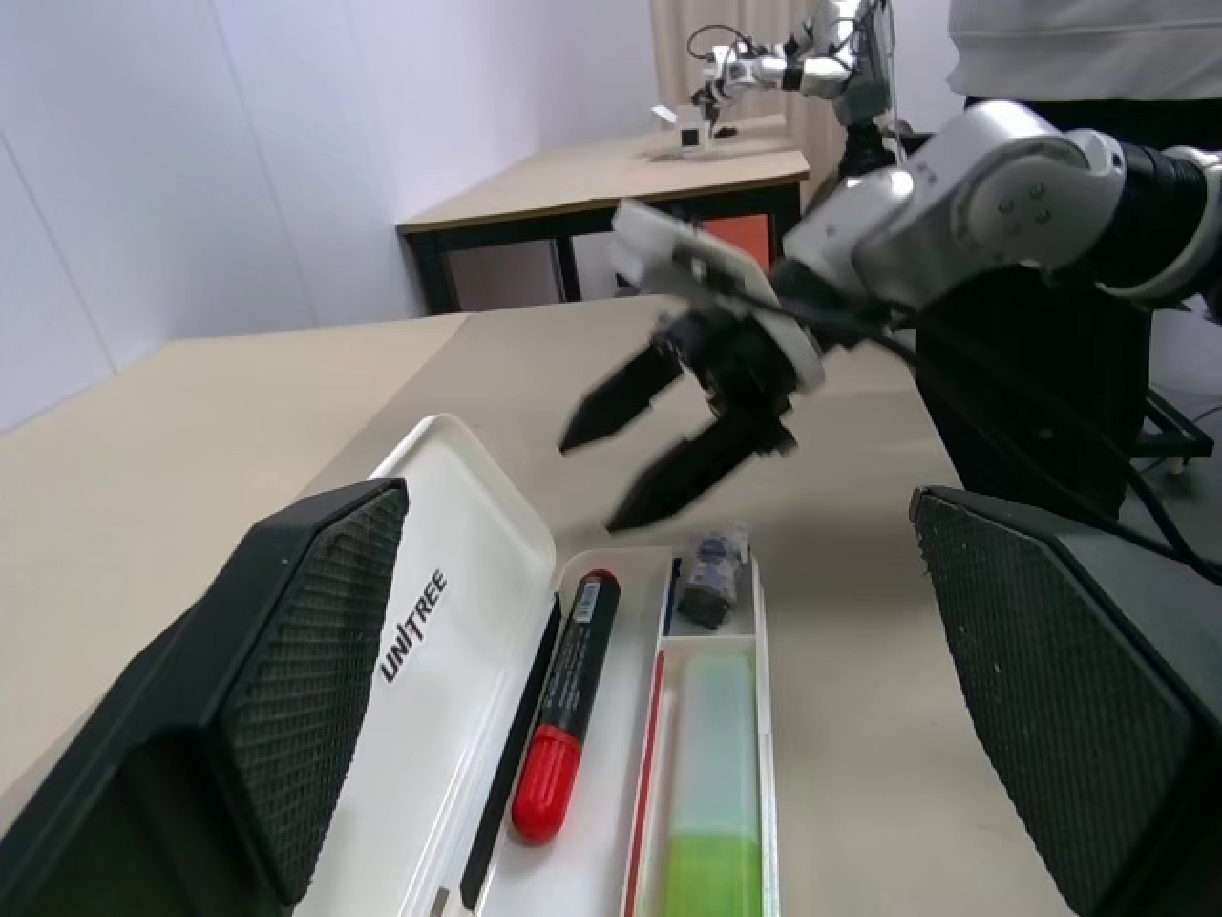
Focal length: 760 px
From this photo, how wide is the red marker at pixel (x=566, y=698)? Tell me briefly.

Somewhere near 1.6 cm.

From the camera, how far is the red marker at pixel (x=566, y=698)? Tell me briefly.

About 25.5 cm.

